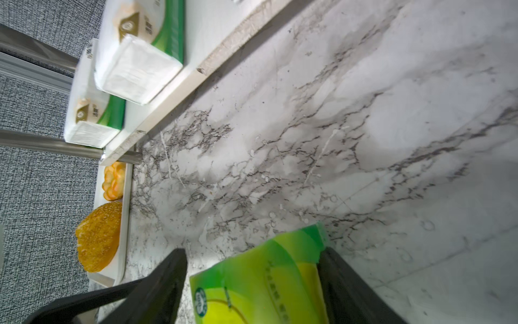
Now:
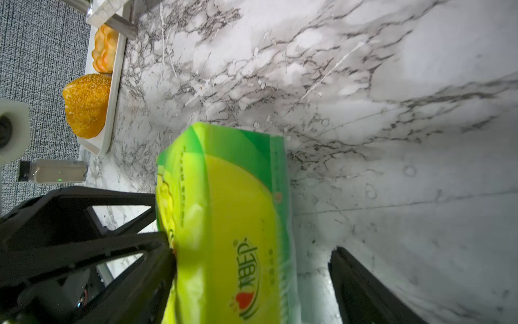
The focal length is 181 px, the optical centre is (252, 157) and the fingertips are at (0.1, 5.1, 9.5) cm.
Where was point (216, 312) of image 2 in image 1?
out of view
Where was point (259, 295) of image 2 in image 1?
out of view
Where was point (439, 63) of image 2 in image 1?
[402, 133]
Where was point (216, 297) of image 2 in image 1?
out of view
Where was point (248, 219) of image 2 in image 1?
out of view
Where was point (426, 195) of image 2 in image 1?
[455, 245]
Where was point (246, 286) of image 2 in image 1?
out of view
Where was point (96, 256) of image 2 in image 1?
out of view
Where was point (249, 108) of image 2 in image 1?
[261, 201]
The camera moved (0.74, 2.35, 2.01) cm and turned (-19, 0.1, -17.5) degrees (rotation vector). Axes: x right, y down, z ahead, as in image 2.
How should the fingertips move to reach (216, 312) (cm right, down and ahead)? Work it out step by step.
Match in image 1: out of view, so can't triangulate
Depth ≈ 7.9 cm
Right of the camera ≈ -1.5 cm
Down from the camera ≈ 6.3 cm
Offset = (right, down, depth) − fingertips = (-1.5, 6.3, 7.9) − (0.1, 5.1, 9.5) = (-1.6, 1.2, -1.6) cm
Would the fingertips close on that exact spot? yes
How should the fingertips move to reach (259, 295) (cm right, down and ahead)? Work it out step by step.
Match in image 1: out of view, so can't triangulate
Depth ≈ 8.8 cm
Right of the camera ≈ 0.3 cm
Down from the camera ≈ 6.3 cm
Offset = (right, down, depth) − fingertips = (0.3, 6.3, 8.8) − (0.1, 5.1, 9.5) = (0.2, 1.2, -0.7) cm
Would the fingertips close on that exact spot? yes
